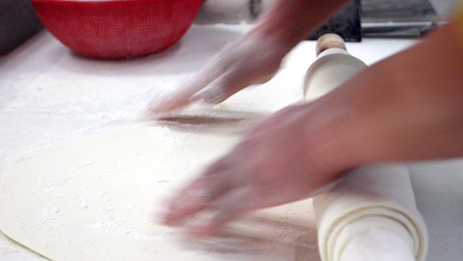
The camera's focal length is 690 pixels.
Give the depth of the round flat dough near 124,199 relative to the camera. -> approximately 0.76 m
